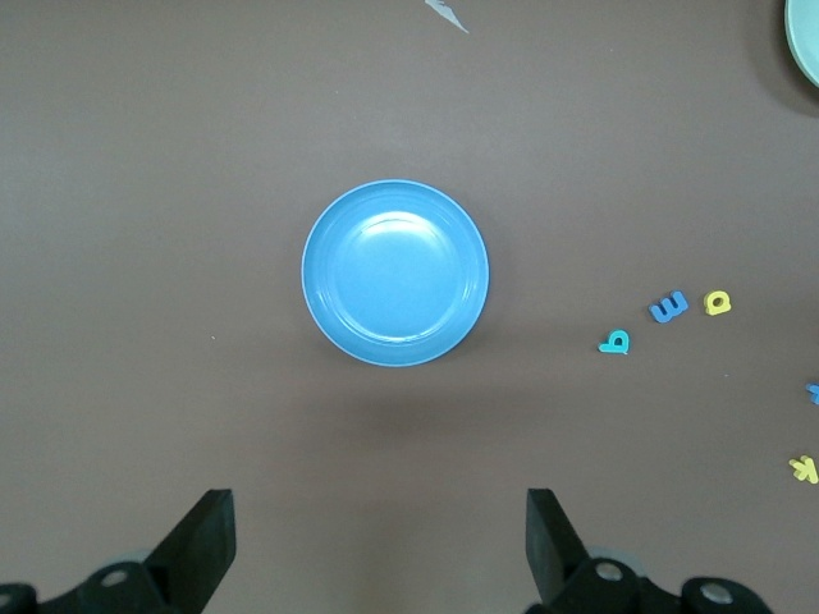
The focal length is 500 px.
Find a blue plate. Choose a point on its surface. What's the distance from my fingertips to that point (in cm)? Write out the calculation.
Where the fingertips would meet: at (382, 500), depth ~ 16.4 cm
Blue plate: at (393, 262), depth ~ 53.8 cm
Forward = object depth - fingertip depth = 53.8 - 16.4 = 37.4 cm
Right of the fingertips ~ -1.1 cm
Down from the fingertips ~ -11.6 cm
Total distance = sqrt(forward**2 + right**2 + down**2) = sqrt(37.4**2 + (-1.1)**2 + (-11.6)**2) = 39.2 cm
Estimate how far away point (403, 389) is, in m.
0.57
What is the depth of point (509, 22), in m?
0.50
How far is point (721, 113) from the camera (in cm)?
50.8
